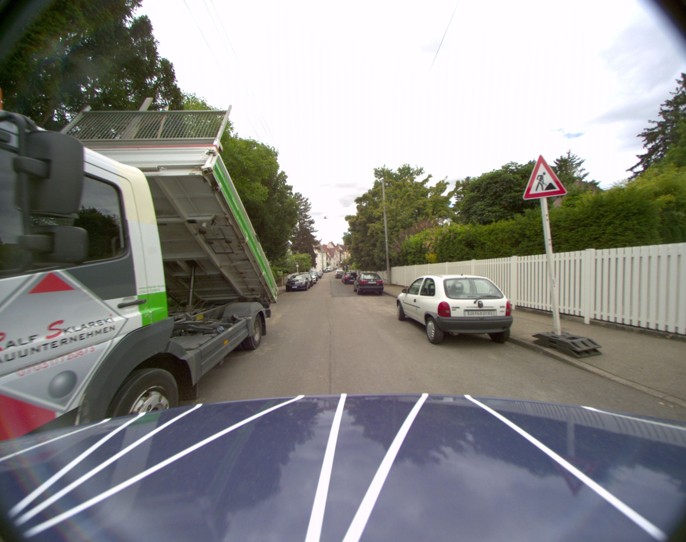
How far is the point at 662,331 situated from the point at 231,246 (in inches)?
299

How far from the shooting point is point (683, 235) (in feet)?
74.0

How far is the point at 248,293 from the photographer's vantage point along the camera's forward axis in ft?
18.6

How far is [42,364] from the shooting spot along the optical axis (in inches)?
53.5

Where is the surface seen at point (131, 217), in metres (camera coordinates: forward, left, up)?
(2.04, 1.80, 0.48)

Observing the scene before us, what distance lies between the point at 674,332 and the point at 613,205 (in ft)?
9.55

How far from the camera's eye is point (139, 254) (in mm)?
2087

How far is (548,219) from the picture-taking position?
753 cm

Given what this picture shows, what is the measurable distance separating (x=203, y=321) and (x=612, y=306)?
8.06 meters

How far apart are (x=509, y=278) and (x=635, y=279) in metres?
3.17

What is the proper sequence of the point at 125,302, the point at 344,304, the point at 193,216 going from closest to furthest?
the point at 125,302 → the point at 193,216 → the point at 344,304

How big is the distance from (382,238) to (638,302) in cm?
2002

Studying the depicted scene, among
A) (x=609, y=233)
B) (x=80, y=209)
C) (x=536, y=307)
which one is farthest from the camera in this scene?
(x=536, y=307)

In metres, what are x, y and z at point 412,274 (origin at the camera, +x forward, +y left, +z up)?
(16.70, -4.70, -0.06)

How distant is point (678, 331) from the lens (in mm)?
4006

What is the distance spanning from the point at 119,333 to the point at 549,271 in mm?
8340

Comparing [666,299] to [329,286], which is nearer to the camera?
[666,299]

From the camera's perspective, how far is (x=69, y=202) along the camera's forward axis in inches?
80.9

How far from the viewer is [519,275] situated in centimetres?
726

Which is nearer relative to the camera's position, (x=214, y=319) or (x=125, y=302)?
(x=125, y=302)

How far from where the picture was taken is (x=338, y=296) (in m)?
16.0

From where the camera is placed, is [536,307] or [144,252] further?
[536,307]

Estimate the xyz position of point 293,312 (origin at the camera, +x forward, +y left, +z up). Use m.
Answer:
(10.27, 2.16, -1.64)
